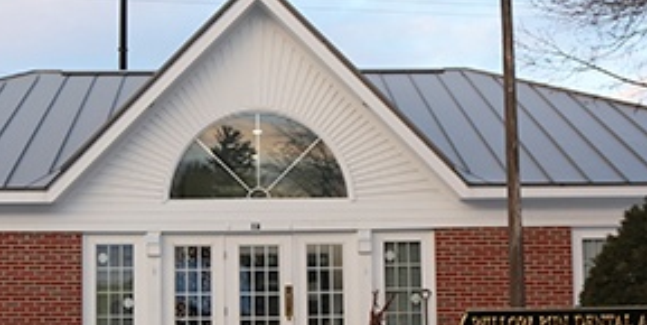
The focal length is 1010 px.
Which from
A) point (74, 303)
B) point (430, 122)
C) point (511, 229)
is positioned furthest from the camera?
point (430, 122)

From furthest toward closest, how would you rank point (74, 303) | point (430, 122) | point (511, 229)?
point (430, 122)
point (74, 303)
point (511, 229)

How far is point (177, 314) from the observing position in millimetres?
14493

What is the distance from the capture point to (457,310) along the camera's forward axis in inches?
581

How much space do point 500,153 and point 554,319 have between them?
6.69 metres

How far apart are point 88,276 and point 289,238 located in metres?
2.98

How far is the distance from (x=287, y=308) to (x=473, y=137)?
4.27m

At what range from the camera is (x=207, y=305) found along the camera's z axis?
1456 centimetres

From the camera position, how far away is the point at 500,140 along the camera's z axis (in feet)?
53.8

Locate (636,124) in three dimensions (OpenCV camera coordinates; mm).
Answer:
(5341, -640, 17734)

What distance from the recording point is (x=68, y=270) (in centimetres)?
1432

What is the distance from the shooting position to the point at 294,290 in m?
14.6

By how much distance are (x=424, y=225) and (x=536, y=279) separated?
181 centimetres

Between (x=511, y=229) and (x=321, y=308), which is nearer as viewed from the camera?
(x=511, y=229)

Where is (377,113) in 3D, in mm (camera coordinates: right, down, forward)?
(751, -691, 14423)

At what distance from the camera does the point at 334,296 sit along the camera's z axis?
14729mm

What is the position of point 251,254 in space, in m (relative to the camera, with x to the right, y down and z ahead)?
(-1.04, 1.34, 14.68)

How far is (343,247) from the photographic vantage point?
14.8m

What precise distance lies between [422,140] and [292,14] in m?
2.56

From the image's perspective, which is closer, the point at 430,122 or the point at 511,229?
the point at 511,229

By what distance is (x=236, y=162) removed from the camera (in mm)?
14863

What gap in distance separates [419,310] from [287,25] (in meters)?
4.54

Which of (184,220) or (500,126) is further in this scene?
(500,126)
